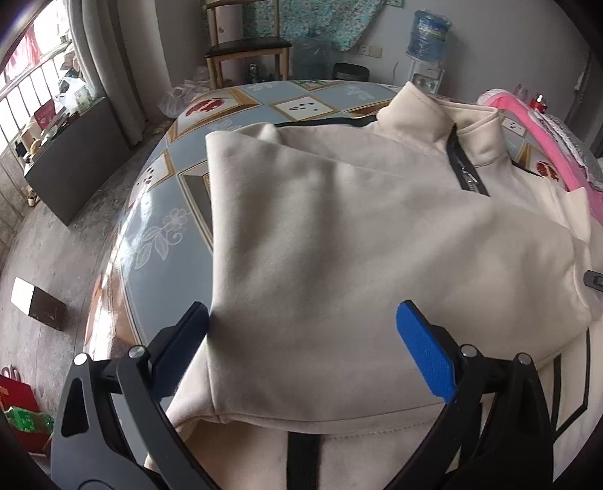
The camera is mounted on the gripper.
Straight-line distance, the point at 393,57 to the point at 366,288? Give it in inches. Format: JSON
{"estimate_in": 74.7}
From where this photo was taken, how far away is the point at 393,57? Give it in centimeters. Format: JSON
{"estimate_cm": 123.1}
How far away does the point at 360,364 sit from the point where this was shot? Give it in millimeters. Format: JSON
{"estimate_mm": 104}
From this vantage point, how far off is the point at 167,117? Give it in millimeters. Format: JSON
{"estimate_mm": 1132}
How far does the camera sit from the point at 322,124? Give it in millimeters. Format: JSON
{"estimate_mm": 222}
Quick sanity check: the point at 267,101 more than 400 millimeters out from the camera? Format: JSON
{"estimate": false}
